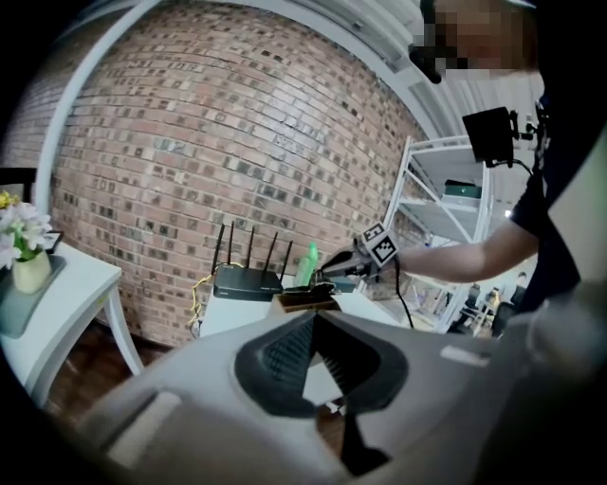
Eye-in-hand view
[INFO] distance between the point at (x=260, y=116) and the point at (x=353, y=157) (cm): 54
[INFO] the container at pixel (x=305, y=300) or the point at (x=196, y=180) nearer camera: container at pixel (x=305, y=300)
